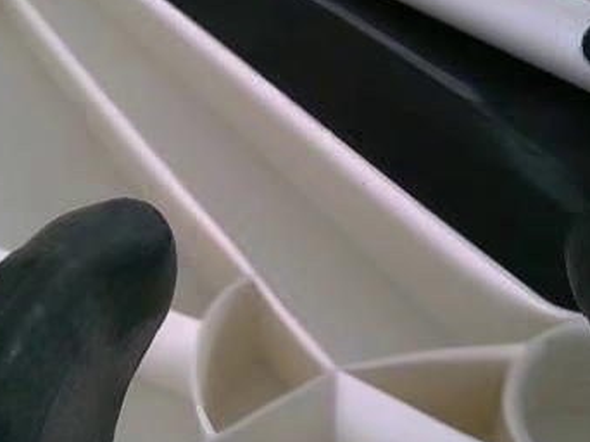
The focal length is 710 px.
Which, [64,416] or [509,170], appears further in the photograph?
[509,170]

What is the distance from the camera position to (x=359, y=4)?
445 millimetres

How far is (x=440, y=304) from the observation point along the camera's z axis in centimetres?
20.9

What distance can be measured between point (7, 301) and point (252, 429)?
0.12 metres

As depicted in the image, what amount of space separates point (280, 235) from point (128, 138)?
0.285 feet

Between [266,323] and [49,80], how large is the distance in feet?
0.70

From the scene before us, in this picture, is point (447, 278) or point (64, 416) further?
point (447, 278)

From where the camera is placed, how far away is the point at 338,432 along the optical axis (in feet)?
0.58

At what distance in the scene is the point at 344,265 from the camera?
23.0 centimetres

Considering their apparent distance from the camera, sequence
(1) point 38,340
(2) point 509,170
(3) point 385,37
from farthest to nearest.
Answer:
(3) point 385,37, (2) point 509,170, (1) point 38,340

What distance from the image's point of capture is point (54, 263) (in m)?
0.07

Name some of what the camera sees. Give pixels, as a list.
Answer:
- round socket (583, 416)

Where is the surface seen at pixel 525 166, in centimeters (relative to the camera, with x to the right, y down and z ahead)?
(9.6, -2.3, 28.7)

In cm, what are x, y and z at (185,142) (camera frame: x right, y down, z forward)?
(-4.6, -3.4, 29.9)

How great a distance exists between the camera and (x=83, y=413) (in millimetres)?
75

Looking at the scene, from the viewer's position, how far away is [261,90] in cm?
28.9

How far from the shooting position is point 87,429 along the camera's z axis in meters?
0.08

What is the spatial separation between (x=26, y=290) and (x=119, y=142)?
9.09 inches
